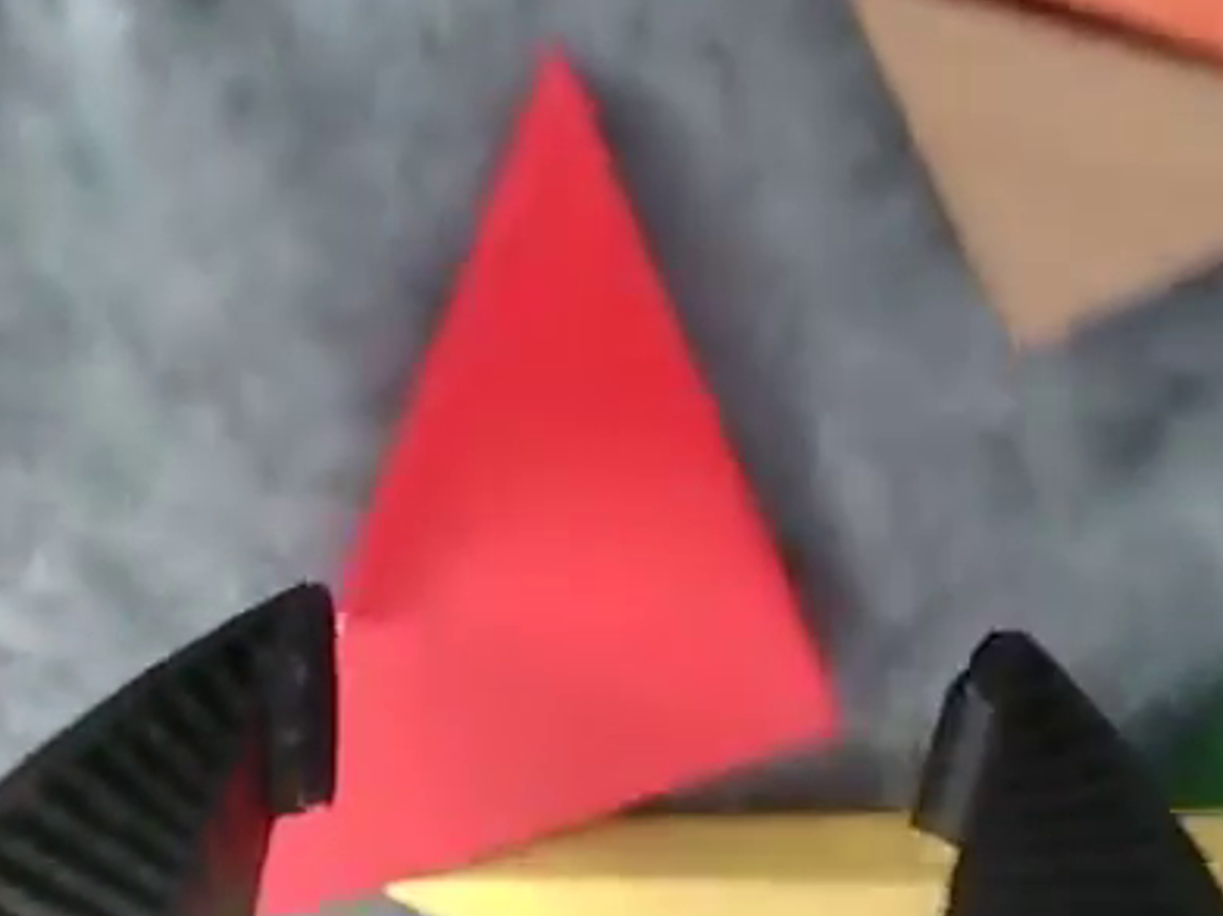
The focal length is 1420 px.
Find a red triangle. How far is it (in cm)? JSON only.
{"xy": [577, 639], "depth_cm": 13.0}
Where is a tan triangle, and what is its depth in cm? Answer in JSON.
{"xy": [1102, 164], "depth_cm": 10.6}
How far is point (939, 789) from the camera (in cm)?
10.9
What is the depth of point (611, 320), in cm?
11.4
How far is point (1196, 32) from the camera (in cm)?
10.0
